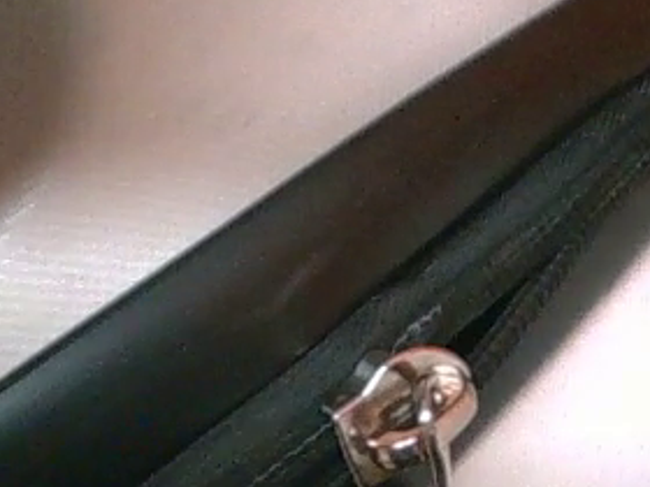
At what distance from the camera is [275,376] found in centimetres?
9.1

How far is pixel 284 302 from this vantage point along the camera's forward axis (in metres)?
0.092

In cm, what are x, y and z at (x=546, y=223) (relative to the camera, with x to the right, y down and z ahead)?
(2.9, -0.3, 11.6)

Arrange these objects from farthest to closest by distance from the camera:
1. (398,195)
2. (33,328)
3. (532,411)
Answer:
(532,411) → (398,195) → (33,328)

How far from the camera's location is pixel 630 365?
0.468 ft

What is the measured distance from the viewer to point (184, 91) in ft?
0.300

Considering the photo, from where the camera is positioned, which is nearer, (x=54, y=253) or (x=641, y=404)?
(x=54, y=253)

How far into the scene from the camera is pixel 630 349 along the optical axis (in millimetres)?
142

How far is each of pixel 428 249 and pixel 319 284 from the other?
0.017m

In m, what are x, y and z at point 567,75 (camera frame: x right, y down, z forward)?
(0.033, -0.023, 0.122)

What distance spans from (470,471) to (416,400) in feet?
0.107

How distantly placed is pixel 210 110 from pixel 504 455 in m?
0.064

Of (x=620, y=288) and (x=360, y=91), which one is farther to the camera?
(x=620, y=288)

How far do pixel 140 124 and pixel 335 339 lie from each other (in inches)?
1.14

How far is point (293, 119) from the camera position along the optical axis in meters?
0.100

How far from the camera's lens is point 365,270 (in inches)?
3.87

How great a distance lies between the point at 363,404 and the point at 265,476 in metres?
0.012

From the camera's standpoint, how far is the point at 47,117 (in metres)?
0.084

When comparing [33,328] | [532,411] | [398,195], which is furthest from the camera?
[532,411]

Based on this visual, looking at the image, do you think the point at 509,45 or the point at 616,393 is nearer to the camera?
the point at 509,45

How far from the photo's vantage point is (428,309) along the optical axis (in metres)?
0.102

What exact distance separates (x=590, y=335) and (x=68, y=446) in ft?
0.271

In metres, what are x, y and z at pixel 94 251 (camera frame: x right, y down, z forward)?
(-0.020, 0.001, 0.084)
